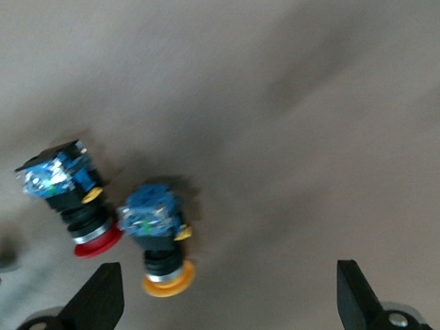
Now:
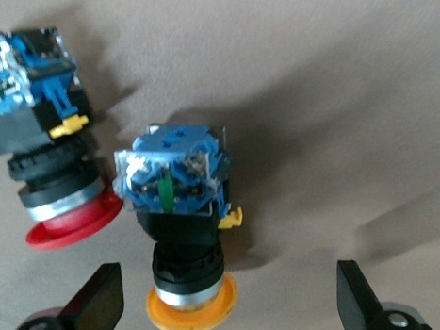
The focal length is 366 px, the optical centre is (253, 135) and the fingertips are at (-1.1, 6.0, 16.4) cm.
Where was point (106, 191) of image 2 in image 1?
[115, 224]
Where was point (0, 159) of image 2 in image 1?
[57, 214]
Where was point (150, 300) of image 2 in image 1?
[143, 280]
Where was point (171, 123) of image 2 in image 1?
[147, 183]
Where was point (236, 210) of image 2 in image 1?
[187, 228]
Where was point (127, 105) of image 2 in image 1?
[121, 176]
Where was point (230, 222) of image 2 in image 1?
[183, 236]
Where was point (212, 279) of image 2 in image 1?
[176, 267]
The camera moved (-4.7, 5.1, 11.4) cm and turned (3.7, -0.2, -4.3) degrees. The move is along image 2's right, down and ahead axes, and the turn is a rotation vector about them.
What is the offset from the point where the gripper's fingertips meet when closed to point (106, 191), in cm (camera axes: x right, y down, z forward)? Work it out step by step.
Match in image 1: (115, 224)
Lens distortion: small
Corrected for the turn = (115, 224) rotated by (-3.7, 0.2, 4.3) degrees = (107, 238)
Shift in y = 238 − 191 = 47 px
Pixels from centre = 238 − 135 = 103 px
Depth = (focal length × move down − pixels from centre × move ahead) / shift = (366 × 5.1 − 103 × 11.4) / 47 = (1866.6 − 1174.2) / 47 = 692.4 / 47 = 14.7 cm
Right of the camera = (x − centre x) × depth / focal length = (106 − 253) × 14.7 / 366 = -5.9 cm
Down from the camera = (y − centre y) × depth / focal length = (191 − 135) × 14.7 / 366 = 2.2 cm
From the fingertips = (right, down, depth) − fingertips = (-5.9, 2.2, 14.7) − (-1.1, 6.0, 16.4) = (-4.8, -3.8, -1.7) cm
Between the fingers? no
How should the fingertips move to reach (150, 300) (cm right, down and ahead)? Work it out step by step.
Match in image 1: (143, 280)
Lens distortion: small, but there's too little parallax to triangulate reliably
Depth by eye ≈ 15.0 cm
Right of the camera = (x − centre x) × depth / focal length = (150 − 253) × 15.0 / 366 = -4.2 cm
Down from the camera = (y − centre y) × depth / focal length = (300 − 135) × 15.0 / 366 = 6.8 cm
From the fingertips = (right, down, depth) − fingertips = (-4.2, 6.8, 15.0) − (-1.1, 6.0, 16.4) = (-3.1, 0.8, -1.4) cm
Between the fingers? maybe
